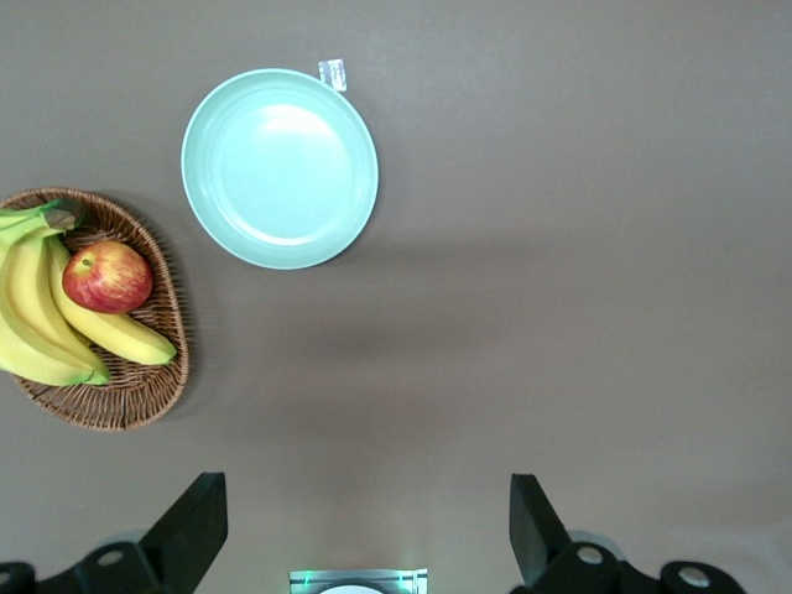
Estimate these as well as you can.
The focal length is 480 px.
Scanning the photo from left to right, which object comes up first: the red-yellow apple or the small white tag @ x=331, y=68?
the red-yellow apple

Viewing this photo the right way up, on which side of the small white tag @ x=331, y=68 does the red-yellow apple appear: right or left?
left

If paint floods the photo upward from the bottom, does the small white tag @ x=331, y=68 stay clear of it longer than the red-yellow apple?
yes

